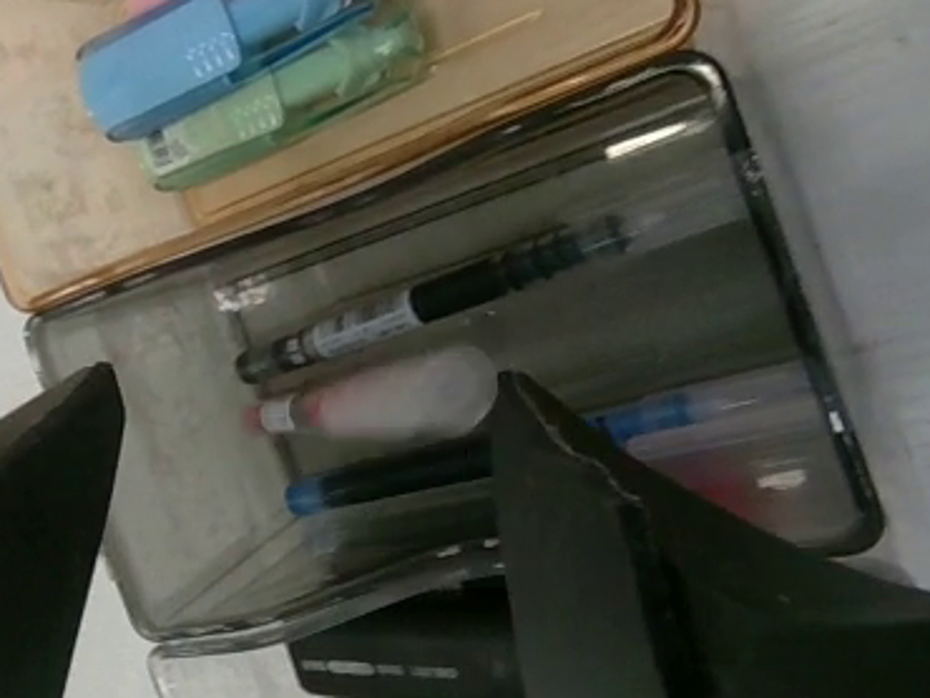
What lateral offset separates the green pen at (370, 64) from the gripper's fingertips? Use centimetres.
Right: 1.2 centimeters.
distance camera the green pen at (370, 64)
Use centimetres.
22.7 centimeters.
